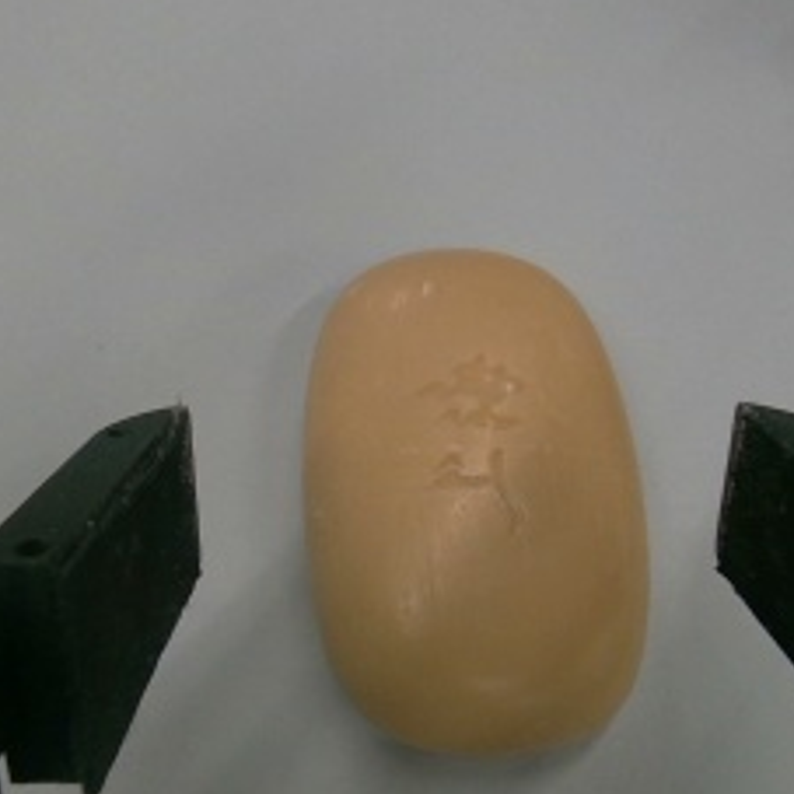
Judging by the image, how wide do you think the soap at (473, 498) is?
Approx. 2.3 inches

Actual length of the soap at (473, 498), please.
Approx. 3.6 inches

